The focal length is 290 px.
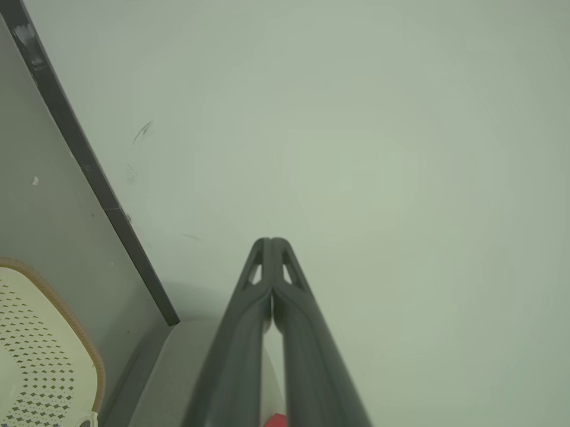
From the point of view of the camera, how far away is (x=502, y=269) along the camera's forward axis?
637mm

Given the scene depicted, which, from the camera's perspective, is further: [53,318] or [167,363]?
[167,363]

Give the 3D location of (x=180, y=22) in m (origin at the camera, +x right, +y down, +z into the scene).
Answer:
(-0.164, -0.302, 0.435)

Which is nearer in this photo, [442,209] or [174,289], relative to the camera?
[442,209]

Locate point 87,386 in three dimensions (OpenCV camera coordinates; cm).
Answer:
(-29.3, 25.9, 41.3)

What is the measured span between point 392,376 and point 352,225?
23.33 inches

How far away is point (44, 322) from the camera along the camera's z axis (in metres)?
0.379

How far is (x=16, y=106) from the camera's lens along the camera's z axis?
17.98 inches

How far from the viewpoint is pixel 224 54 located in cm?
45.6

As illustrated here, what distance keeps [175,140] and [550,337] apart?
103.8 cm

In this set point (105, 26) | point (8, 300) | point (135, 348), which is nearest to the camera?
point (8, 300)

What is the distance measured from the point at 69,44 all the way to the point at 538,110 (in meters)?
0.790

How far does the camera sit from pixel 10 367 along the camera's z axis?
402mm

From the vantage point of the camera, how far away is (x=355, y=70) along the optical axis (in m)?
0.456

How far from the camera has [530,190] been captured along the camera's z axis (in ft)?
1.739

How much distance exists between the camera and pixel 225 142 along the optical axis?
54.0 cm

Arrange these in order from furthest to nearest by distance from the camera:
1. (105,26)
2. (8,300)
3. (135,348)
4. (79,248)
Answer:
1. (135,348)
2. (79,248)
3. (105,26)
4. (8,300)

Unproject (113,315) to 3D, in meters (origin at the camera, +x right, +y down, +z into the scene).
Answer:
(-0.396, 0.238, 0.654)

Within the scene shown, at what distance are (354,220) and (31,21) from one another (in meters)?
0.693

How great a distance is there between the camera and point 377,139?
0.514 metres

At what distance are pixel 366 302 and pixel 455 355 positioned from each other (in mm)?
339

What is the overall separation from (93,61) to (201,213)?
1.133 ft

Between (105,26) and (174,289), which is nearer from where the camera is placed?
(105,26)
